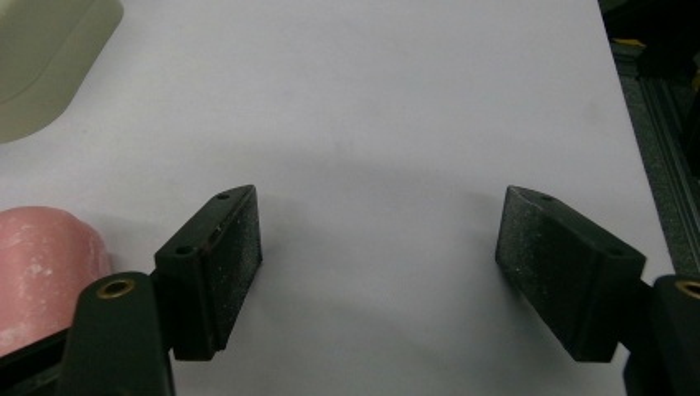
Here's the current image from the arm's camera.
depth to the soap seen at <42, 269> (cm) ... 7.4
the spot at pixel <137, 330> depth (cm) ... 5.1
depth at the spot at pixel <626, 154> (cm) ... 12.4
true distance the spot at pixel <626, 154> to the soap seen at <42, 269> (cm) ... 17.1
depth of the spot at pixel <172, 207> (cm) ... 11.3
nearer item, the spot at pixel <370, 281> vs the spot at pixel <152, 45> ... spot at pixel <370, 281>
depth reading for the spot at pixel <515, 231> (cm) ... 8.6
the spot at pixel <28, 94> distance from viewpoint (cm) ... 11.9
